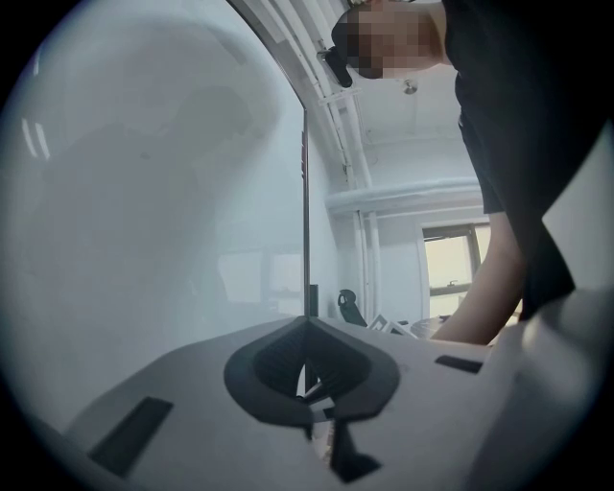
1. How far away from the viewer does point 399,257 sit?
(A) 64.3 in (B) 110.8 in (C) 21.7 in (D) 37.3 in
(A)
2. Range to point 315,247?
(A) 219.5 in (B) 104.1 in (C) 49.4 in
(C)
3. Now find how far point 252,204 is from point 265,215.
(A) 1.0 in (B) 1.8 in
(A)
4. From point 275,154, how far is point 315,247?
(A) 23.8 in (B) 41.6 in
(B)
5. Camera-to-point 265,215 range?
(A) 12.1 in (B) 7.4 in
(B)
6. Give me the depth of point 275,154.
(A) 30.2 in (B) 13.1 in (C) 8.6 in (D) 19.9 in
(C)
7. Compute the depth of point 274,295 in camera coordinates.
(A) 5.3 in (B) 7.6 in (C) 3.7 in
(B)
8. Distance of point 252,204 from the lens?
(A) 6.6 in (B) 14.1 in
(A)
